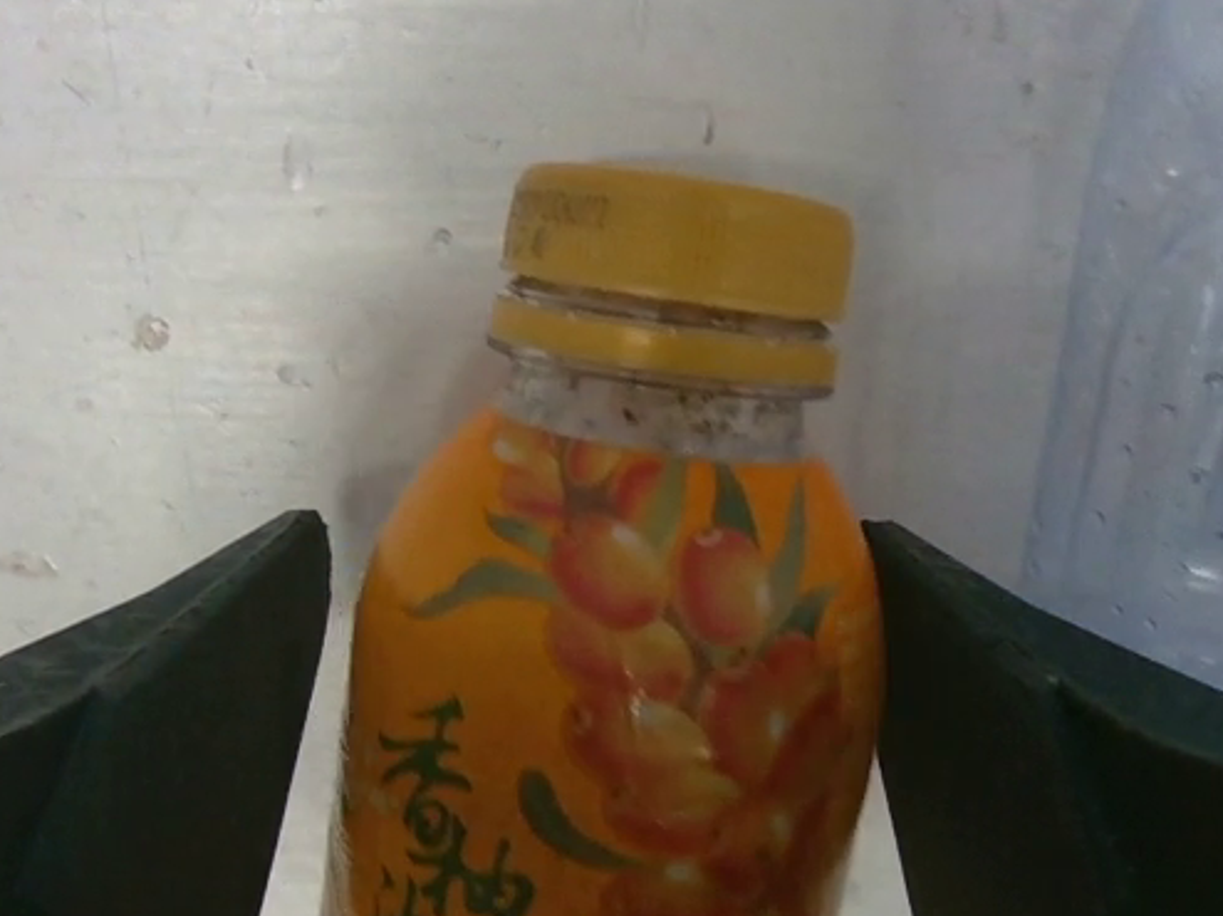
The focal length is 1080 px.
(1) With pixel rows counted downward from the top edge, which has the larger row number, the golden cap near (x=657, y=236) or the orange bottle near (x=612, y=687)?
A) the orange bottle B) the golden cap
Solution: A
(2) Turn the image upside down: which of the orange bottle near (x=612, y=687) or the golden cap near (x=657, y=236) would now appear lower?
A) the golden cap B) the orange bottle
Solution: A
